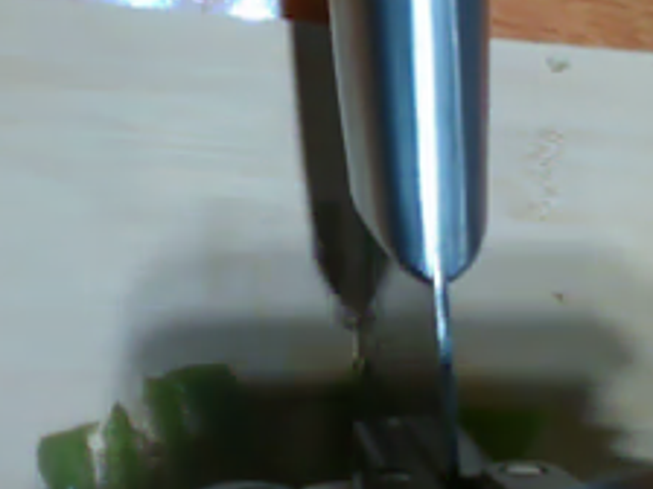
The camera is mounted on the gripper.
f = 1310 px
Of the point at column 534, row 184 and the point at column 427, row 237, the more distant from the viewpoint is the point at column 534, row 184.
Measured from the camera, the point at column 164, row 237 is 26 cm away.
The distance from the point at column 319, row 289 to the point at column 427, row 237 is 8 cm.
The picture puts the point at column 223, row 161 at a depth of 26 cm.
